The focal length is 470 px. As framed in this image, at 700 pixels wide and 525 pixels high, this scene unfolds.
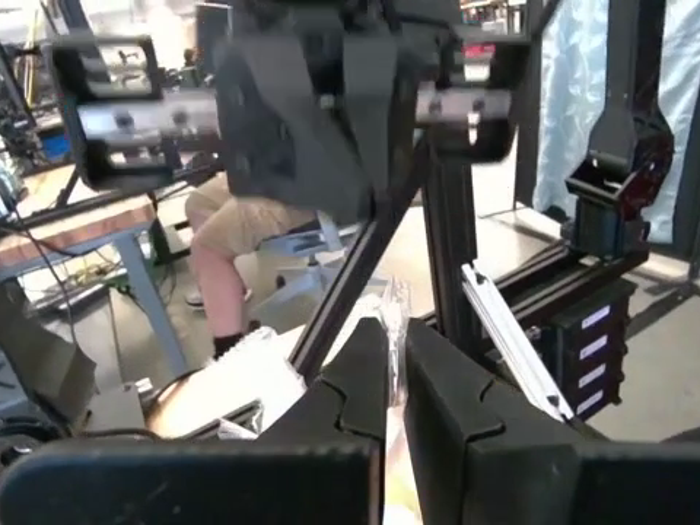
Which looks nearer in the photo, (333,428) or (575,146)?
(333,428)

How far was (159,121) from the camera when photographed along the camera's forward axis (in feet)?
0.585

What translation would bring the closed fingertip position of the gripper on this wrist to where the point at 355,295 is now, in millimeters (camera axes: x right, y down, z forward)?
(-6, 5, 251)

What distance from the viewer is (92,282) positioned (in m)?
2.098

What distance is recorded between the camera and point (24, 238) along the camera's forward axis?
109.0 centimetres

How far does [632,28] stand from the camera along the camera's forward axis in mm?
458

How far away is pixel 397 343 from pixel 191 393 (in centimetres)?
44.4

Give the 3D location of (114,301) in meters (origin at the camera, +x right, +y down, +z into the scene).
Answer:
(-1.053, 0.173, 2.095)

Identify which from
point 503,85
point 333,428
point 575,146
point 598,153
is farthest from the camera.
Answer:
point 575,146

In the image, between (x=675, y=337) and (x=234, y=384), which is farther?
(x=675, y=337)

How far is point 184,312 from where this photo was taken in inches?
78.94

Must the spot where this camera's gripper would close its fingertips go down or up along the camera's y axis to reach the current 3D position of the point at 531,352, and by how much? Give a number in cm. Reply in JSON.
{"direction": "down", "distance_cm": 5.5}

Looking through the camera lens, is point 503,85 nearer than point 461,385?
No

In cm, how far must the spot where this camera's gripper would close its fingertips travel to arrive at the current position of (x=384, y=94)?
9.5

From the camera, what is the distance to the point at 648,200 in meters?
0.508

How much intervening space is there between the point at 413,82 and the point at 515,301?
391 mm

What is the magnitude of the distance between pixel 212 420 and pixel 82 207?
3.227ft

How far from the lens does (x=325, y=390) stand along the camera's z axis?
2.83 inches

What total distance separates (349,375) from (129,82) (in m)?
0.154

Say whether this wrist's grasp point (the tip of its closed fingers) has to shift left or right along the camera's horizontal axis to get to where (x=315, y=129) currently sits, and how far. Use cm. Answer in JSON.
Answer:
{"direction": "left", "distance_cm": 2.0}

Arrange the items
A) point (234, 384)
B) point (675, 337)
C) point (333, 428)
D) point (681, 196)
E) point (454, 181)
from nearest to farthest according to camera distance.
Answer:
point (333, 428)
point (454, 181)
point (234, 384)
point (675, 337)
point (681, 196)

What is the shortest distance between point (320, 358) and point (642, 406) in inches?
57.26

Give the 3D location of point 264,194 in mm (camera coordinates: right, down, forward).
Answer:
(-33, -26, 183)

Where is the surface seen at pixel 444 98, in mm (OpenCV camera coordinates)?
(40, -69, 200)

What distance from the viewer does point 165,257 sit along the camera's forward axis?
2.513 m

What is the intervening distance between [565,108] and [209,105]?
2383 mm

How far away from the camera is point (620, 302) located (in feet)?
1.763
